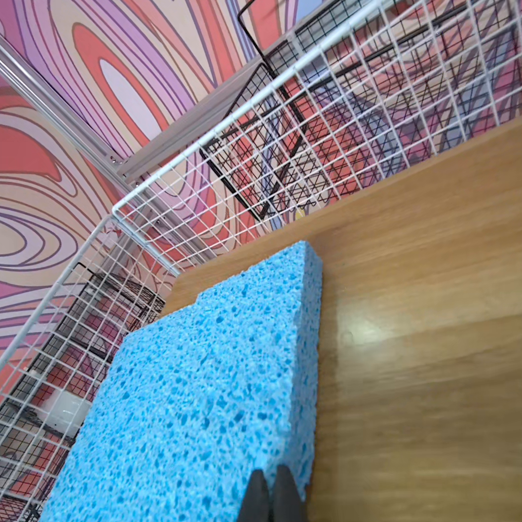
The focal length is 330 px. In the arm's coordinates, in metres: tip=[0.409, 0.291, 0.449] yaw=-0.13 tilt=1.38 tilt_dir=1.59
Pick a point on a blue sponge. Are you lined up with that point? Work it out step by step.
Blue sponge: pixel (203, 412)
Going straight down, the gripper lands at: (299, 505)
Error right in the image: about -0.029 m
Error up in the image: about 0.031 m
Image right, in the arm's axes = (cos(yaw), sin(yaw)) = (cos(-0.13), sin(-0.13)) = (0.992, -0.130)
Image up, in the arm's axes = (-sin(yaw), cos(yaw)) = (0.130, 0.992)
Move = error right * image right + error up * image up = -0.029 * (0.992, -0.130) + 0.031 * (0.130, 0.992) = (-0.025, 0.035) m
New position = tip + move = (0.409, 0.291) + (-0.025, 0.035) = (0.384, 0.326) m
Distance to move = sqrt((-0.025)^2 + 0.035^2) = 0.043 m
Lined up (within 0.02 m)? 0.043 >= 0.02, so no
